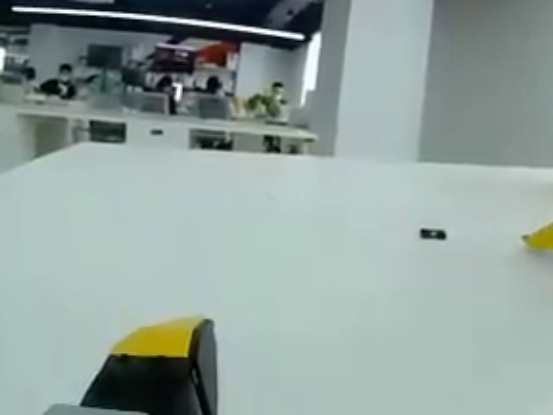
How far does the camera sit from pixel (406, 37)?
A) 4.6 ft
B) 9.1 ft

B)

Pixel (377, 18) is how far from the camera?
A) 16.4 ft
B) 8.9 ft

B)

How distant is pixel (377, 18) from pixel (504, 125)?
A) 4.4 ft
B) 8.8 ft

A)

